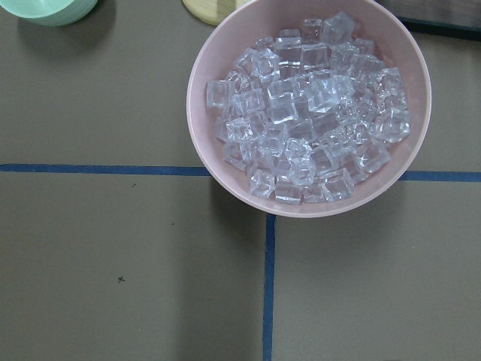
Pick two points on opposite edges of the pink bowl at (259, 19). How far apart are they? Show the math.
Actual size: about 20.4 cm
Edges: (186, 108), (430, 108)
Apparent size = 430 - 186 = 244 px
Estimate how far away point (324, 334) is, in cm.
35.9
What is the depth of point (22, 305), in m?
0.41
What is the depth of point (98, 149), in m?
0.42
